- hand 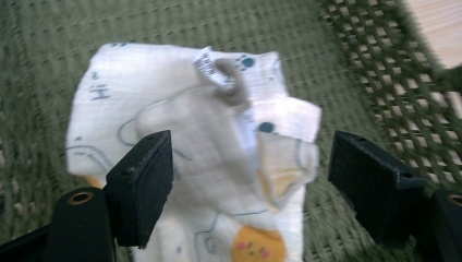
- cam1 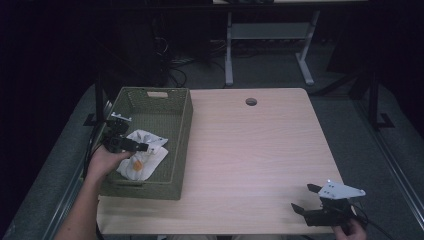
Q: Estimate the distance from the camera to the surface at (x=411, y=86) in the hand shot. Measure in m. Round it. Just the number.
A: 0.17
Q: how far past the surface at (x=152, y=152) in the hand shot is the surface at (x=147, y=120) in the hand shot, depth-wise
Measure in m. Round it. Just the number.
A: 0.08
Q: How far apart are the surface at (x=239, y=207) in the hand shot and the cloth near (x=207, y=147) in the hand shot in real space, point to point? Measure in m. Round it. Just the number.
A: 0.04
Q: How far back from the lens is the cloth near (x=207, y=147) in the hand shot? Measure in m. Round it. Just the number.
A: 0.15
